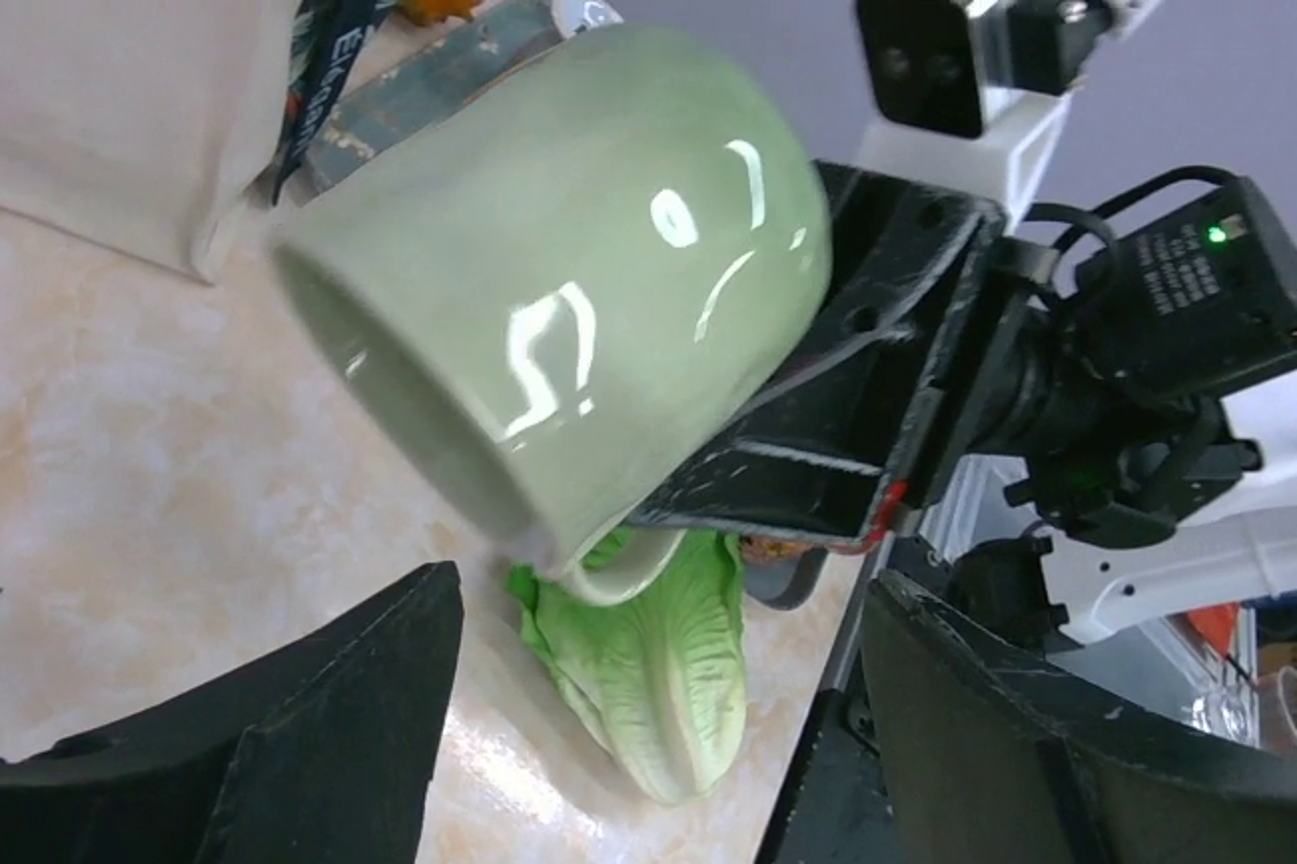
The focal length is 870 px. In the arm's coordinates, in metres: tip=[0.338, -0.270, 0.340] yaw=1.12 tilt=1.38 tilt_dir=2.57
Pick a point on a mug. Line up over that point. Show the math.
Mug: at (553, 274)
Where the gripper would land: (267, 793)
Offset right in the image ≈ -0.032 m, after correcting for the viewing angle (in raw pixels, the point is right of the landing spot)
Offset up in the image ≈ 0.040 m
Image right, in the arm's axes = (cos(yaw), sin(yaw)) = (cos(1.12), sin(1.12)) = (0.436, 0.900)
Image up, in the arm's axes = (-sin(yaw), cos(yaw)) = (-0.900, 0.436)
Move = offset right * image right + offset up * image up = -0.032 * (0.436, 0.900) + 0.040 * (-0.900, 0.436) = (-0.050, -0.011) m
Target = tip + move = (0.338, -0.270) + (-0.050, -0.011) = (0.288, -0.281) m
Length of the move = sqrt((-0.050)^2 + (-0.011)^2) = 0.051 m
Lined up before the move (within 0.02 m)? 0.051 >= 0.02, so no
